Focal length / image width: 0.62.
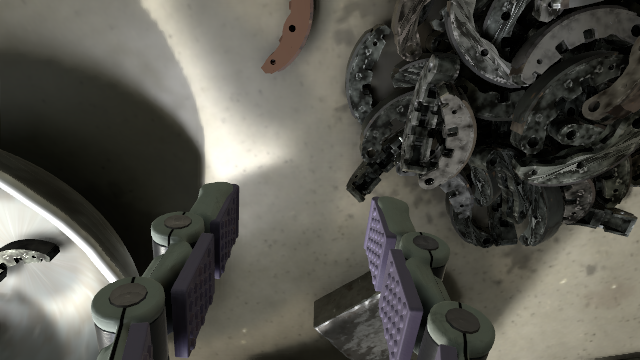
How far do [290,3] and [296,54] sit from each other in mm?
37

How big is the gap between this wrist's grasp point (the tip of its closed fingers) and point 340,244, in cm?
27.5

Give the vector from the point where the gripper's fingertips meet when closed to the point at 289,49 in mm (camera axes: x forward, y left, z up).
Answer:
(174, 17, 122)

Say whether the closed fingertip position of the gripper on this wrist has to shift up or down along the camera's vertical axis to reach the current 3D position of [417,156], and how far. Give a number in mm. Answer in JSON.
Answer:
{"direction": "up", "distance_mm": 39}

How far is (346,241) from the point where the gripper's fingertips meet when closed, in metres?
0.274

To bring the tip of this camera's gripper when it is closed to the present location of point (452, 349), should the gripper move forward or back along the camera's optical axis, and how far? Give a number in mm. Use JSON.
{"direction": "back", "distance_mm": 52}

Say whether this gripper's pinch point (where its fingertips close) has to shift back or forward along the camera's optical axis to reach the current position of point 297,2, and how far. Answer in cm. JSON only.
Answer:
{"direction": "forward", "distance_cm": 16.0}

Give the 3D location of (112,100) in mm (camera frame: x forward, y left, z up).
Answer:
(346, 177, 68)

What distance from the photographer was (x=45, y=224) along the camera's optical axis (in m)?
0.396

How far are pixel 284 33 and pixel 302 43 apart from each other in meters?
0.015

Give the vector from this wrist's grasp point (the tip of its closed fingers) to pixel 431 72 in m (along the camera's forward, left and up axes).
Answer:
(0.130, -0.080, 0.092)

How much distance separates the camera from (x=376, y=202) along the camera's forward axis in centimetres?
14.6

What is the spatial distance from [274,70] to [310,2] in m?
0.057

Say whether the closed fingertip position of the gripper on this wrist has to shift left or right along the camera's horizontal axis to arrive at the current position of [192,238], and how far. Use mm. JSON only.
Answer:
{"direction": "left", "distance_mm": 30}

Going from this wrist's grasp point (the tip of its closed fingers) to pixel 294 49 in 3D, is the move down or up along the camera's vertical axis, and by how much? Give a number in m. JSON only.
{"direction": "up", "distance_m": 0.122}

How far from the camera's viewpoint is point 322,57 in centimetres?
33.0

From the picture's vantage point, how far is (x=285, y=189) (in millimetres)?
382

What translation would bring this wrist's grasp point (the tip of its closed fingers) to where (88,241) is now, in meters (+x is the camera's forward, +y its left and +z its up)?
(0.131, 0.148, -0.020)

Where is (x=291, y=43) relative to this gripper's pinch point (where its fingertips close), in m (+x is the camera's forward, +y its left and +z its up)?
(0.172, 0.016, 0.126)

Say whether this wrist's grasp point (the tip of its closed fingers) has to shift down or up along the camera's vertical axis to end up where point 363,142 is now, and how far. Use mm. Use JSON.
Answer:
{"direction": "up", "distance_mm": 51}
